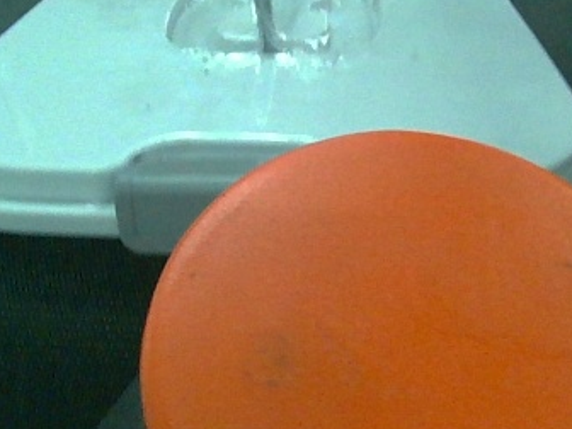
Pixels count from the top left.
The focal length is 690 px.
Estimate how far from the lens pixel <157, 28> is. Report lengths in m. 0.267
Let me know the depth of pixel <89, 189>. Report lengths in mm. 200
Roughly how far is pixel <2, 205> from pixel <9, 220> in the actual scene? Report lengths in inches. 0.2
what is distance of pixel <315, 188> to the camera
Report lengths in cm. 6.8
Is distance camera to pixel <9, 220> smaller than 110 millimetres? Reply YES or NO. NO
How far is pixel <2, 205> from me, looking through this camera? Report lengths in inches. 8.1
